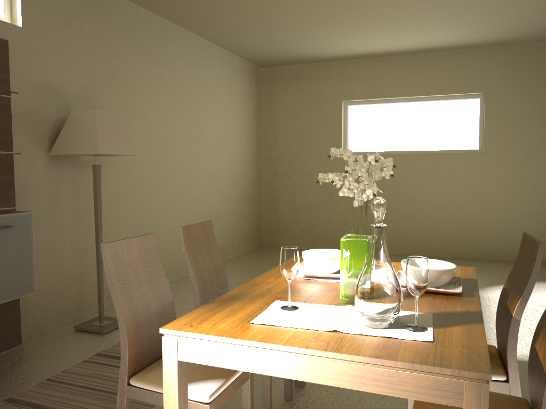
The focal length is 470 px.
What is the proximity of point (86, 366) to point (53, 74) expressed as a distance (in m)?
2.31

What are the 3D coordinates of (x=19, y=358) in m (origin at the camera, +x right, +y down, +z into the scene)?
(-1.78, 1.08, 3.31)

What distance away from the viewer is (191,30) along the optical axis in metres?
5.71

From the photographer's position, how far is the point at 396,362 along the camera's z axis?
1.28m

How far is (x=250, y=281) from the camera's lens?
2.21 metres

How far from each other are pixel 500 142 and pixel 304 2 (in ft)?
11.8

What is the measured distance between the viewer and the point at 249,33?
19.2 ft

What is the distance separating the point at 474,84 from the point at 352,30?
2.14 m

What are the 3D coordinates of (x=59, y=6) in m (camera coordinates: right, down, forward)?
(-1.75, -1.63, 3.88)

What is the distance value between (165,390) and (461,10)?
499 cm

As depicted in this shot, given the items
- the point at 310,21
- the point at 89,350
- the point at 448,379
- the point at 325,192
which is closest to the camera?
the point at 448,379

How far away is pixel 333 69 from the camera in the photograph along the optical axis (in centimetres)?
737

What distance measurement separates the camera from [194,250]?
2.54 m

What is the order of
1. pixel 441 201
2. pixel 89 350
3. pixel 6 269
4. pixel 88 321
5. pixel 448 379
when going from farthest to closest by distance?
1. pixel 441 201
2. pixel 88 321
3. pixel 89 350
4. pixel 6 269
5. pixel 448 379

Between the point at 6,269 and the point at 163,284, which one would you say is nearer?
the point at 163,284

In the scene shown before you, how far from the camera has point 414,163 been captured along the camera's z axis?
277 inches

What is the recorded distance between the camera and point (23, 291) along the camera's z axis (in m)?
3.17

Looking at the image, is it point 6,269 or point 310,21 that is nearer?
point 6,269

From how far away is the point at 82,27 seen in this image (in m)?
4.13

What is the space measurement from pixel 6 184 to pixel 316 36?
4.08 m

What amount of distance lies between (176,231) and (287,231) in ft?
8.71

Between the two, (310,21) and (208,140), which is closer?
(310,21)

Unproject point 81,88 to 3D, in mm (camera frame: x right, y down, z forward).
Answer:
(-1670, -1018, 4130)
